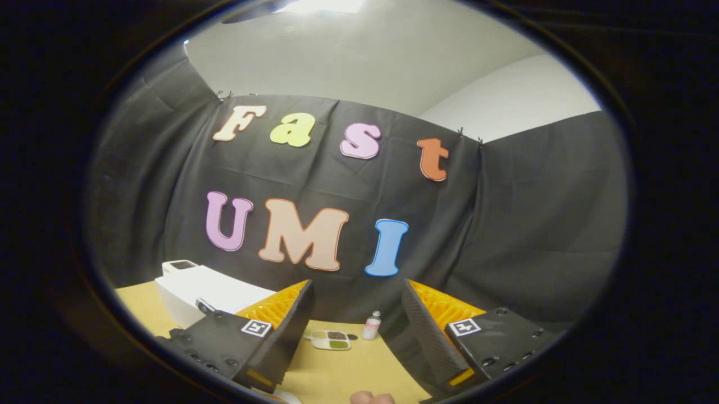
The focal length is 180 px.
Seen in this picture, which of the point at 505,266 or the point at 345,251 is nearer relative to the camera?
the point at 505,266

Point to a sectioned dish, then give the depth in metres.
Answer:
(331, 339), 0.549 metres

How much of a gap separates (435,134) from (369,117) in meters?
0.412

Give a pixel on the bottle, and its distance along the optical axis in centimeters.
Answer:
(371, 325), 60.1 centimeters

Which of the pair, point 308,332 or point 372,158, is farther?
point 372,158

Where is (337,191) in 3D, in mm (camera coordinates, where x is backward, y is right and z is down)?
(-832, -107, -70)

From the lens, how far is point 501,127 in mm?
877

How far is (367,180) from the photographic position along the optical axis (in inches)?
33.86

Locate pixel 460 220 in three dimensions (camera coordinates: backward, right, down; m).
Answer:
(-0.837, 0.519, 0.094)

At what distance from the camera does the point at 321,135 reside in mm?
872

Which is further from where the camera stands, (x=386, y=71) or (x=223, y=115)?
(x=386, y=71)

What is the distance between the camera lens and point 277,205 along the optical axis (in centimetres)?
75.8

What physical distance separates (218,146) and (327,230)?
0.778 m

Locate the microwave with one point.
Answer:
[208,295]

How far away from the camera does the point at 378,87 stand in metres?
1.790

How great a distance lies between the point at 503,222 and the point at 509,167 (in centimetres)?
32.1

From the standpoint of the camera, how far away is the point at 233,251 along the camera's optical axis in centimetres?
67.9

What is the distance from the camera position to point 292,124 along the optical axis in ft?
2.761

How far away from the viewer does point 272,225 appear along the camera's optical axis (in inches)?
29.18

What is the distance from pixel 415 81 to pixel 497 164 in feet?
5.400
